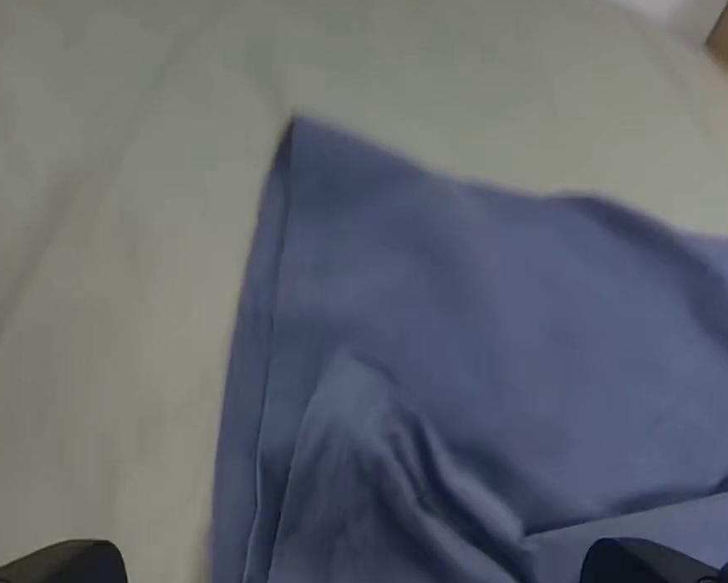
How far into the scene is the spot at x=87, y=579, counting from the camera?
6.8 cm.
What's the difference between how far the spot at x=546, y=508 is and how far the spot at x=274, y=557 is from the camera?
About 2.3 cm further away.
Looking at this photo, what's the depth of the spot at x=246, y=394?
17.5 cm from the camera.
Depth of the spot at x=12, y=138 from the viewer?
I'd estimate 24.2 cm.
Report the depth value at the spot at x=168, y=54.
Around 31.5 cm.
